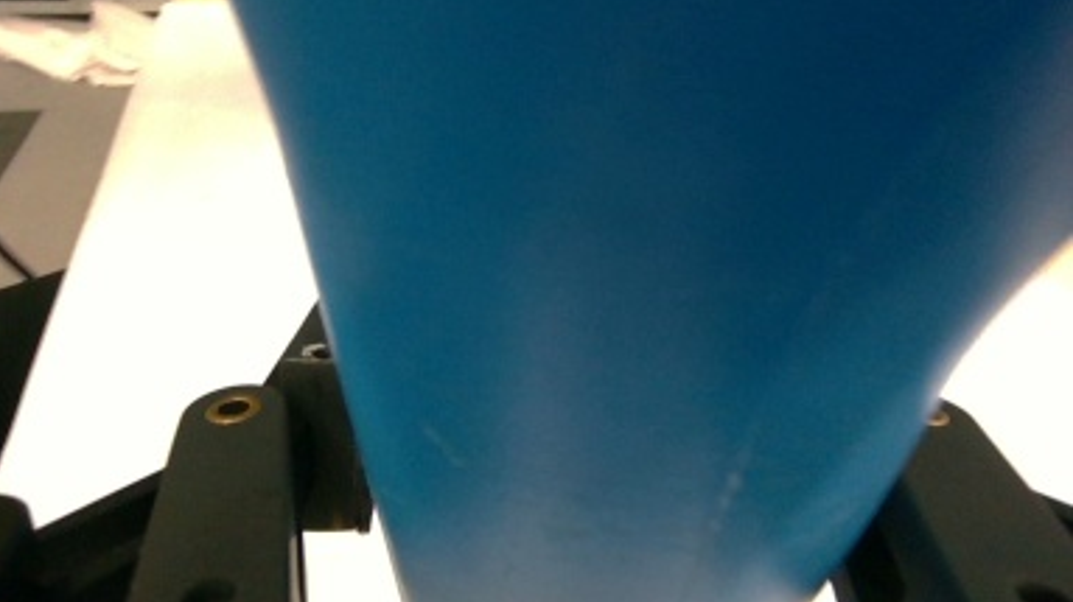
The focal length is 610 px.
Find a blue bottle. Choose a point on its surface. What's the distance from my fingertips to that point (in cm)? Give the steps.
Where the fingertips would meet: pixel (526, 303), depth ≈ 11.2 cm
Blue bottle: pixel (642, 239), depth ≈ 4.0 cm
Ahead = object depth - fingertip depth = 4.0 - 11.2 = -7.2 cm
Right of the fingertips ≈ 0.2 cm
Down from the fingertips ≈ -0.8 cm
Total distance = √(ahead² + right² + down²) = √((-7.2)² + 0.2² + (-0.8)²) = 7.2 cm
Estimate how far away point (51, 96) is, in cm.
165.1
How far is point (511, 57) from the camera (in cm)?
3.4
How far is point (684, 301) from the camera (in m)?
0.042
